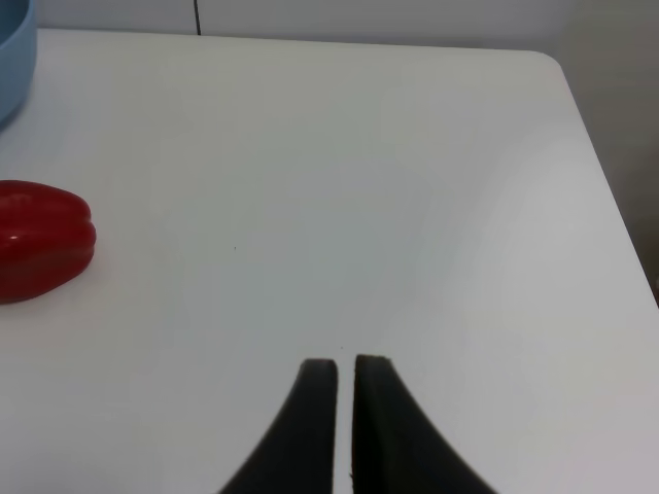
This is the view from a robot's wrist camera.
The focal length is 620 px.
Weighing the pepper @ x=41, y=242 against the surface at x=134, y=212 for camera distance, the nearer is the pepper @ x=41, y=242.
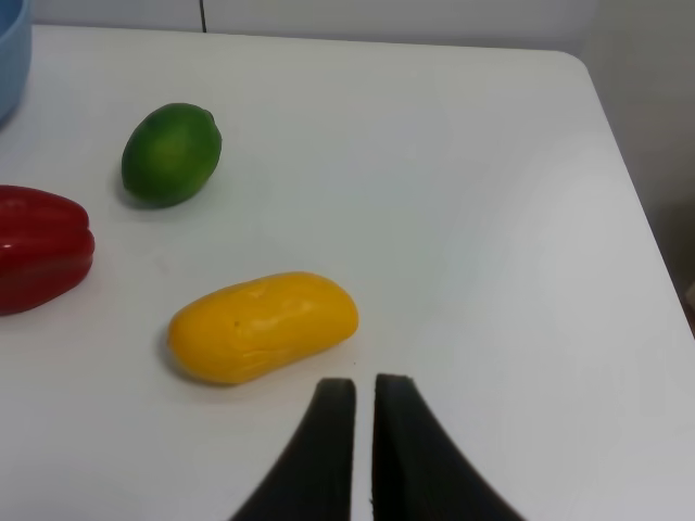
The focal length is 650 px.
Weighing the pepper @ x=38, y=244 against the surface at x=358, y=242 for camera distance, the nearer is the pepper @ x=38, y=244.
